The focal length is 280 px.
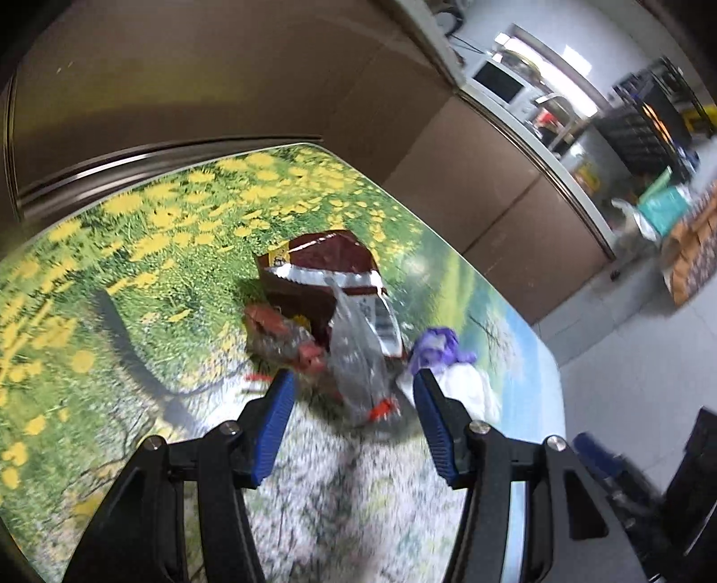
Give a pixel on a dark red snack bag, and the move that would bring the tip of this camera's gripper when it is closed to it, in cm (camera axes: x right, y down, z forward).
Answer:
[321,263], offset (-2.2, -6.0, 4.5)

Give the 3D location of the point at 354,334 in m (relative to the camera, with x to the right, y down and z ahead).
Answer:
(-0.001, 0.016, 0.139)

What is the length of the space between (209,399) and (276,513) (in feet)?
0.220

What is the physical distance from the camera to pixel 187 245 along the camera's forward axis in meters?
0.165

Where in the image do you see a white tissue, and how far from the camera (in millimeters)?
[471,386], 201 millimeters

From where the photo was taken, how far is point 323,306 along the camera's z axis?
14.7 centimetres

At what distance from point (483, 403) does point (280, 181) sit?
0.969 ft

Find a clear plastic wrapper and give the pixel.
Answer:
[359,359]

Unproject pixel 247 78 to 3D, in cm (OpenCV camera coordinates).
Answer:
(-14.4, -29.7, 25.5)

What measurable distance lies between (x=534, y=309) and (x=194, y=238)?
1.219m

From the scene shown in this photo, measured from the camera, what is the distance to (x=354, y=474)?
0.135 meters

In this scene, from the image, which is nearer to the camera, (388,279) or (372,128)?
(388,279)

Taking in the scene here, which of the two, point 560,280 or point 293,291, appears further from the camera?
point 560,280

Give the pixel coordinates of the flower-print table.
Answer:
(148, 251)

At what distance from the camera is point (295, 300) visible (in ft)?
0.511

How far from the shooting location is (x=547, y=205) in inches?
31.64

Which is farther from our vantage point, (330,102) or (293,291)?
(330,102)

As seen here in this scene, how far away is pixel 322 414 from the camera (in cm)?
15.0

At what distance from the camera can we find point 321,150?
381 millimetres

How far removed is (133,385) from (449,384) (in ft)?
0.672

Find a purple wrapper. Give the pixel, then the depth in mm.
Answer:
(439, 348), 192 mm

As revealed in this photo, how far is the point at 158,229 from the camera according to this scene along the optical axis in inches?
6.20
